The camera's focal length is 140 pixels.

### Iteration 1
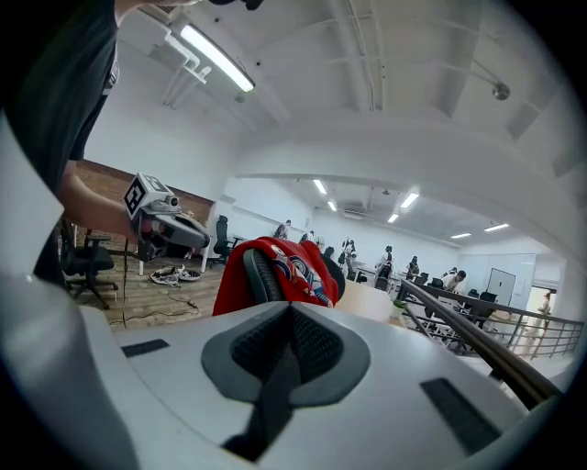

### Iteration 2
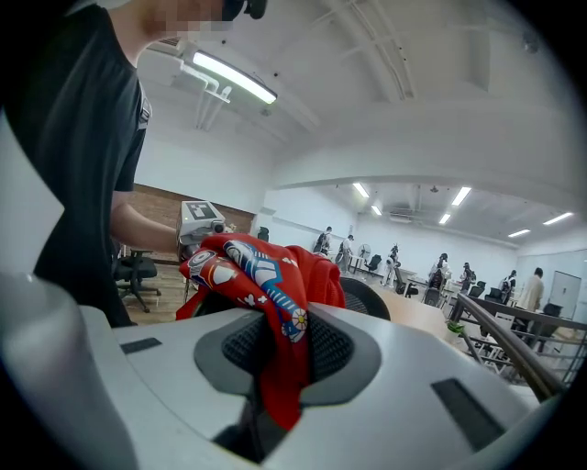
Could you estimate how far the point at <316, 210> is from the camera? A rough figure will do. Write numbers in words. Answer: Fifteen feet.
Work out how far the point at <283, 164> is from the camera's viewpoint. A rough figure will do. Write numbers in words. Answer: Ten feet.
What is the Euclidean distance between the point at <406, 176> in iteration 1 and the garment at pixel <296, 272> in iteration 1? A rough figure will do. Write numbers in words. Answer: Seven feet.
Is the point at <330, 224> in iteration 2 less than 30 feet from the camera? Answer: Yes.
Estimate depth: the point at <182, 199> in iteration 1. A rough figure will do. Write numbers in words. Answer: Eight feet.
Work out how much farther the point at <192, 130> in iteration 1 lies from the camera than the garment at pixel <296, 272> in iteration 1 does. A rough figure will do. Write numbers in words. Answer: Six feet.
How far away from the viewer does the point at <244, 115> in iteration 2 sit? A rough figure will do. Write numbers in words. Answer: Seven feet.
